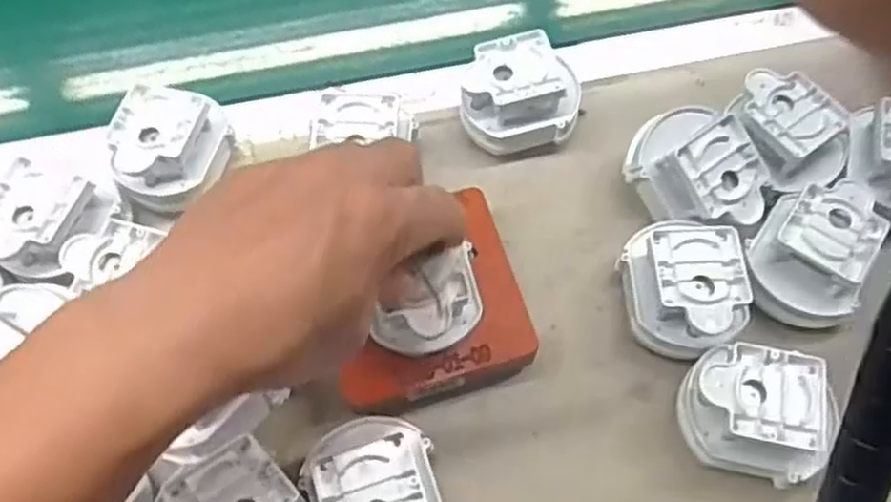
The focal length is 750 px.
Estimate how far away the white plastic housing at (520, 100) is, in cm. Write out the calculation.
Opposite edges: (519, 33), (518, 153)
True span ≈ 7.1 cm
Span in pixels = √((519 - 518)² + (153 - 33)²) = 120 px
Distance = focal length × true span / span in pixels = 750 × 7.1 / 120 = 44.4 cm
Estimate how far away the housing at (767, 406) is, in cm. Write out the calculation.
Opposite edges: (676, 415), (839, 415)
True span ≈ 7.8 cm
Span in pixels = 839 - 676 = 163 px
Distance = focal length × true span / span in pixels = 750 × 7.8 / 163 = 35.9 cm
